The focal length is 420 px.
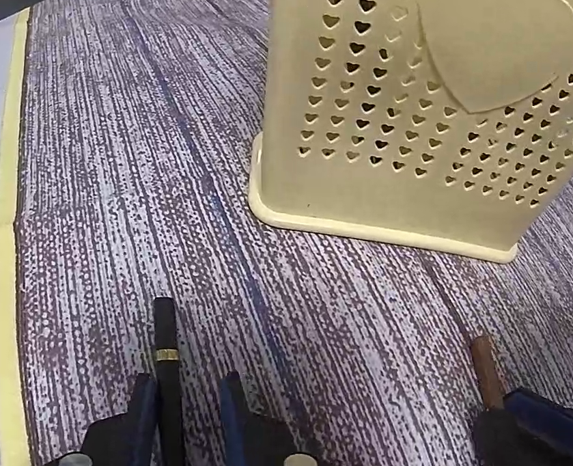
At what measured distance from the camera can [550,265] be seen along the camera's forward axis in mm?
189

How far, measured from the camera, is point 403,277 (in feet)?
0.540

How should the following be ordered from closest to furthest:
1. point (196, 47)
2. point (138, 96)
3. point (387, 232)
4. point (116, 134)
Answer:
point (387, 232)
point (116, 134)
point (138, 96)
point (196, 47)

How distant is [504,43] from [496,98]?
20 mm

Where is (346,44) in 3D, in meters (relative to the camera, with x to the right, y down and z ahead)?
(0.019, -0.053, 0.110)

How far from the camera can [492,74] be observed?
0.111 metres

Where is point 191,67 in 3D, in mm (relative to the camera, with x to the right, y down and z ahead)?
(-55, -105, 245)

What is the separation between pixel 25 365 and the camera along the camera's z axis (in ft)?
0.369

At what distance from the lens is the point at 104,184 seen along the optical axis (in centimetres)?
17.1

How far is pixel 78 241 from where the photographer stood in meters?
0.148

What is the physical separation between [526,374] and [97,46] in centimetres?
31.7

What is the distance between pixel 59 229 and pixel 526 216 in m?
0.196

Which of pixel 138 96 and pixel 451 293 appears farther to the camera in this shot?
pixel 138 96

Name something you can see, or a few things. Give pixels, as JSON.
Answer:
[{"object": "gold band", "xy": [167, 353]}]

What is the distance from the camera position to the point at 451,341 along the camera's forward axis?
150 millimetres

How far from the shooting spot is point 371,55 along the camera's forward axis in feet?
0.369

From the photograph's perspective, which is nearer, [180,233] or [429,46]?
[429,46]

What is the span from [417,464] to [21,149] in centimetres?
22.1
